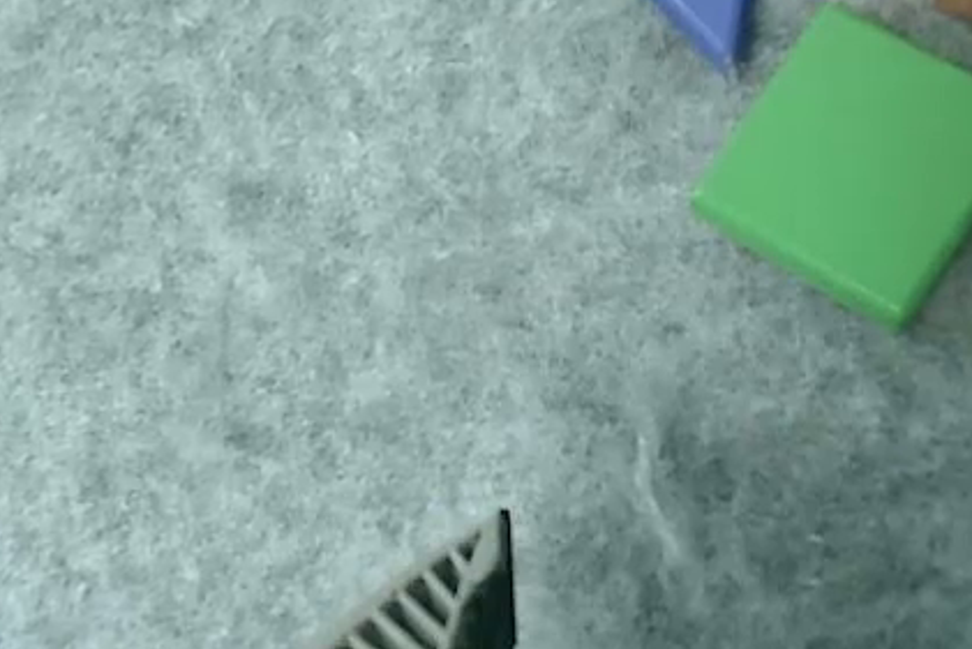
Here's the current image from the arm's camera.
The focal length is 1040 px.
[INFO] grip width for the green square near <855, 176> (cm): 3.4
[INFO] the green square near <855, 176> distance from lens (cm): 14.3
